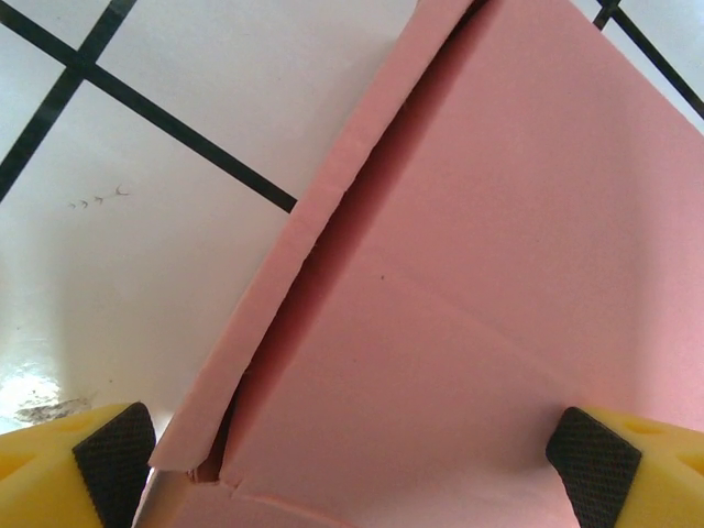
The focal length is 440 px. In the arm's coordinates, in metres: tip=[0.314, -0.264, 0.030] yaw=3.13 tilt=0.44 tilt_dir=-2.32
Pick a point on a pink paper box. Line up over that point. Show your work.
Pink paper box: pixel (496, 275)
Where the gripper would land: (356, 424)
Error right in the image ≈ 0.033 m
Error up in the image ≈ 0.031 m
Image right, in the arm's axes = (cos(yaw), sin(yaw)) = (cos(3.13), sin(3.13)) = (-1.000, 0.012)
Image up, in the arm's axes = (-sin(yaw), cos(yaw)) = (-0.012, -1.000)
Move = error right · image right + error up · image up = 0.033 · (-1.000, 0.012) + 0.031 · (-0.012, -1.000) = (-0.033, -0.031) m
Target = tip + move = (0.314, -0.264) + (-0.033, -0.031) = (0.281, -0.295) m
Length of the move = √((-0.033)² + (-0.031)²) = 0.045 m
Lined up to begin with (within 0.02 m)? 0.045 ≥ 0.02, so no
